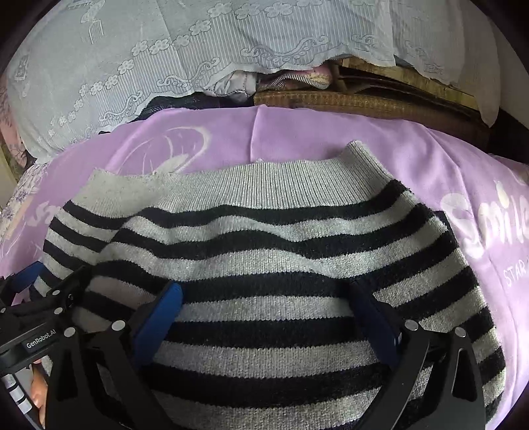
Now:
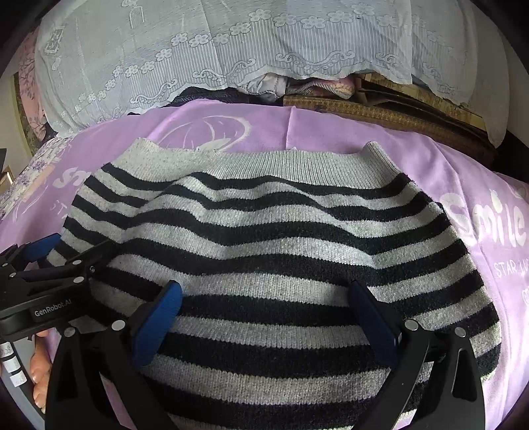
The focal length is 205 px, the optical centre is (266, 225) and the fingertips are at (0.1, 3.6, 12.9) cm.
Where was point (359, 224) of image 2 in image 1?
[338, 260]
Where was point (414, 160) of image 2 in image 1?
[408, 154]
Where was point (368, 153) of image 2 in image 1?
[350, 157]
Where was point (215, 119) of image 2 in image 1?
[175, 132]
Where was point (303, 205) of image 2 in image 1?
[263, 247]
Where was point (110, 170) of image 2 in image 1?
[71, 210]
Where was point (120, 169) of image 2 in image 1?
[79, 207]
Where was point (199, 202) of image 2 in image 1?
[148, 250]
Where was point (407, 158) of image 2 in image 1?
[399, 153]
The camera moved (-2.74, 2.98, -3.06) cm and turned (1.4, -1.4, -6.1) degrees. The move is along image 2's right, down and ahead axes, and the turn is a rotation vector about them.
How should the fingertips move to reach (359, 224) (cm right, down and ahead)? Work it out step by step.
Same point in image 1: (338, 260)
Lens distortion: small
Without the rotation = (338, 260) rotated by (-1.4, 1.4, 6.1) degrees = (340, 273)
Disparity in y = 273 − 224 = 49 px
Pixels from centre = 273 − 225 = 48 px
Depth = (focal length × move down − pixels from centre × move ahead) / disparity = (205 × 2.98 − 48 × (-3.06)) / 49 = (610.9 − (-146.88)) / 49 = 757.78 / 49 = 15.5 cm
Right of the camera ≈ 7.6 cm
Down from the camera ≈ -0.1 cm
From the fingertips = (right, down, depth) − fingertips = (7.6, -0.1, 15.5) − (0.1, 3.6, 12.9) = (7.5, -3.7, 2.6) cm
Between the fingers? no
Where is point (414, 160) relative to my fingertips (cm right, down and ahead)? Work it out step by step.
Same point in image 1: (408, 154)
Lens distortion: too large to triangulate
Depth ≈ 19.5 cm
Right of the camera ≈ 18.4 cm
Down from the camera ≈ -8.1 cm
From the fingertips = (right, down, depth) − fingertips = (18.4, -8.1, 19.5) − (0.1, 3.6, 12.9) = (18.3, -11.7, 6.6) cm
Between the fingers? no
